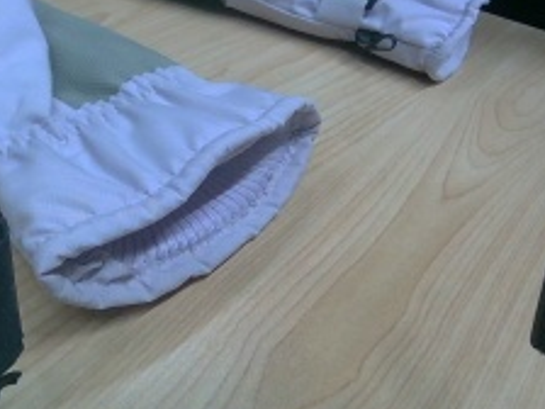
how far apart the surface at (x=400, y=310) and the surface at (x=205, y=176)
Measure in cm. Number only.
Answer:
7.3
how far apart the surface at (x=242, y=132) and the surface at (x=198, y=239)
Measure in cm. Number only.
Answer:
3.6
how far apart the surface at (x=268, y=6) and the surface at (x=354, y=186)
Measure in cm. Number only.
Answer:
16.2
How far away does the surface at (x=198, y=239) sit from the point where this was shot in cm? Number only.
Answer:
16.6
